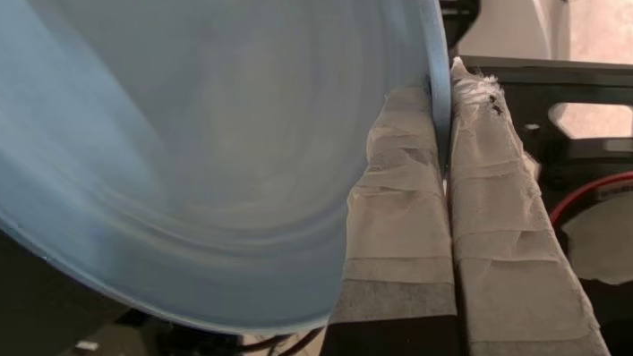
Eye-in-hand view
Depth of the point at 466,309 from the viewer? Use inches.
I'd estimate 3.2 in.

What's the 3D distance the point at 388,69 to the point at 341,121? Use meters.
approx 0.027 m

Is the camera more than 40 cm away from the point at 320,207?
no

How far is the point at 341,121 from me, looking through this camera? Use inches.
Close to 6.4 in.

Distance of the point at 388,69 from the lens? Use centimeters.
I'd say 14.1 cm.

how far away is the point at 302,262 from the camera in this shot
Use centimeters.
18.6 cm or so.

